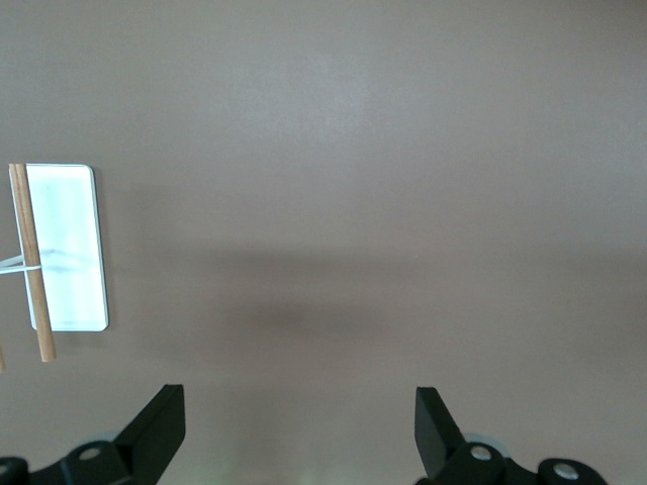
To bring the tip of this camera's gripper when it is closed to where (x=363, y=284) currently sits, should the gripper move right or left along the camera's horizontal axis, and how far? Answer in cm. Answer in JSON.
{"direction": "right", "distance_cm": 6.4}

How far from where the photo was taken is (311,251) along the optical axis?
1.840ft

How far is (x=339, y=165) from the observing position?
53.2 cm

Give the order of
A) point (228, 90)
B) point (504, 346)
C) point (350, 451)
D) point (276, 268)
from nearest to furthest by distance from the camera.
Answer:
point (228, 90)
point (276, 268)
point (504, 346)
point (350, 451)

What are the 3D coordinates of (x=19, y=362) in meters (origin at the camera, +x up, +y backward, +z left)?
(-0.176, -0.591, 0.467)

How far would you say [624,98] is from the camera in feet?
1.706

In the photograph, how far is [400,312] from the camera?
0.589m

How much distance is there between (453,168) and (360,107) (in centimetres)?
15.2

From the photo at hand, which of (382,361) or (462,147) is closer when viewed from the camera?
(462,147)

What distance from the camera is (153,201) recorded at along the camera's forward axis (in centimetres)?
53.7

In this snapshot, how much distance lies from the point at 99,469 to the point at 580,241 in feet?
2.099

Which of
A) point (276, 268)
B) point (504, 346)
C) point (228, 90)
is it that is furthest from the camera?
point (504, 346)

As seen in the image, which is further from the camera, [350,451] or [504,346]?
[350,451]

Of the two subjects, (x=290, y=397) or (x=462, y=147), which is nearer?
(x=462, y=147)

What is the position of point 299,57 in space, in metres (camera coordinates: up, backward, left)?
(0.242, -0.497, 0.034)

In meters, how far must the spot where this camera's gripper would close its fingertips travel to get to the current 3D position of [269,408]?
0.506

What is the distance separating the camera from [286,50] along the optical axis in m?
0.495

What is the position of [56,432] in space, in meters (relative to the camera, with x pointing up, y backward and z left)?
(-0.299, -0.624, 0.434)

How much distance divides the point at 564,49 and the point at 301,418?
65.0cm

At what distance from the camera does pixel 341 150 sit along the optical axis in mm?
527

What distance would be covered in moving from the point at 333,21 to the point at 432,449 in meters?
0.503

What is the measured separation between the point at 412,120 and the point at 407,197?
0.336 ft

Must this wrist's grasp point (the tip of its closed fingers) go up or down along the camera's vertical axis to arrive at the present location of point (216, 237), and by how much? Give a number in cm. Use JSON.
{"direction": "up", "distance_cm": 7.5}

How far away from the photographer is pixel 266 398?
0.618 m

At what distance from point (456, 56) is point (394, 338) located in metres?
0.404

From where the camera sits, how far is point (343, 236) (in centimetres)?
55.7

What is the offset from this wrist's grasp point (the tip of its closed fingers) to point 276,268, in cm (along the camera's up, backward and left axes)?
(3.1, -40.2, 6.2)
